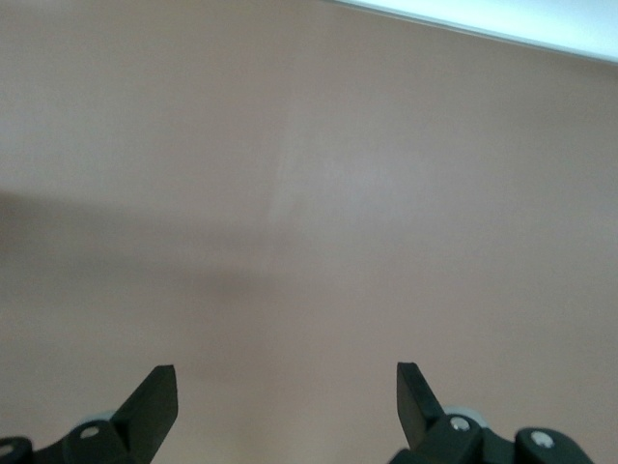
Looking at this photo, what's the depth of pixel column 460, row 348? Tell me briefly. 67 centimetres.
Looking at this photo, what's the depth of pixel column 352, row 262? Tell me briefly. 66 centimetres.
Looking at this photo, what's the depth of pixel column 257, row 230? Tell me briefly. 64 centimetres.
